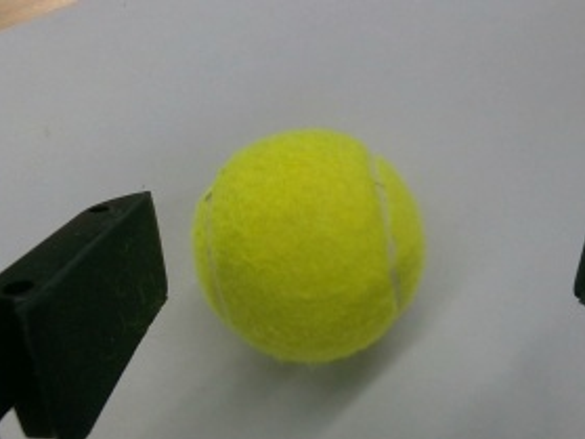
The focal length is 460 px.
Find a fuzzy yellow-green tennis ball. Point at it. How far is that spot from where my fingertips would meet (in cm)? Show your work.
Where the fingertips would meet: pixel (361, 232), depth ≈ 10.8 cm
Fuzzy yellow-green tennis ball: pixel (309, 242), depth ≈ 10.1 cm
Ahead = object depth - fingertip depth = 10.1 - 10.8 = -0.7 cm
Right of the fingertips ≈ -1.2 cm
Down from the fingertips ≈ 0.2 cm
Distance = √(ahead² + right² + down²) = √((-0.7)² + (-1.2)² + 0.2²) = 1.4 cm
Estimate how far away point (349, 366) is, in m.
0.152
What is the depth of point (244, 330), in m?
0.117
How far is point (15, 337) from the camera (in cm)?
6.0
